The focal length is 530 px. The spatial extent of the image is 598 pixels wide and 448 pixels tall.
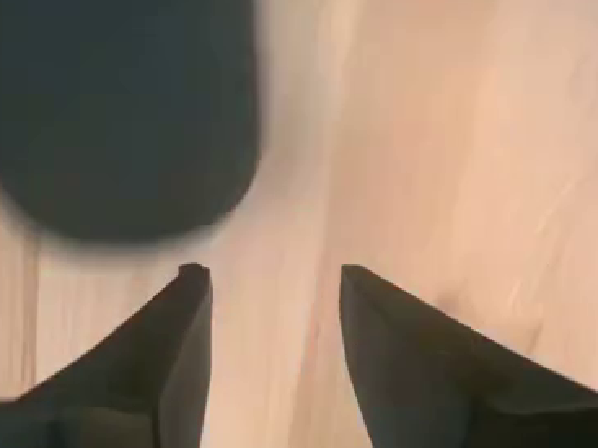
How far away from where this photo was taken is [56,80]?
0.15 metres

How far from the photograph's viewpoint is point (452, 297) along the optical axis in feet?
0.68

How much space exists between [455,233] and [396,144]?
41mm

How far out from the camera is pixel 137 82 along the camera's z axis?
0.529 ft

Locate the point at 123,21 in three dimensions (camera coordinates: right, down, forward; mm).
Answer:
(-54, -62, 156)

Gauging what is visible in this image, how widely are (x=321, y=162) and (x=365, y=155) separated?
0.051ft

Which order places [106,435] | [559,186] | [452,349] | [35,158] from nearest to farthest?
[106,435]
[452,349]
[35,158]
[559,186]

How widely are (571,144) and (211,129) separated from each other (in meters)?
0.13

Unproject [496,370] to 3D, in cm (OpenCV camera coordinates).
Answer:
(2.3, 1.7, 6.6)

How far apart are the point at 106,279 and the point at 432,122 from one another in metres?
0.12

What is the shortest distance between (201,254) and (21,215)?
6.1 cm

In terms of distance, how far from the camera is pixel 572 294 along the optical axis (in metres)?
0.22

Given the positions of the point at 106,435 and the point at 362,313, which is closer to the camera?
the point at 106,435

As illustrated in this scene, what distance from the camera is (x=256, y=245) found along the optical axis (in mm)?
185

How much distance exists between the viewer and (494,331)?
0.712ft

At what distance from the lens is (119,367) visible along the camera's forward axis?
62 millimetres

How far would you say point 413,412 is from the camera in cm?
8.0

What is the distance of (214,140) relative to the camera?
6.76 inches

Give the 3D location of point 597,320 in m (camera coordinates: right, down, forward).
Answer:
(0.118, 0.038, 0.227)

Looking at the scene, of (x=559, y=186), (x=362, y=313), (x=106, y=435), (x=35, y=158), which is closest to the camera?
(x=106, y=435)

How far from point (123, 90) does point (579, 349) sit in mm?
203

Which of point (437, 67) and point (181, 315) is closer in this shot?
point (181, 315)

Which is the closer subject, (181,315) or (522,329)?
(181,315)
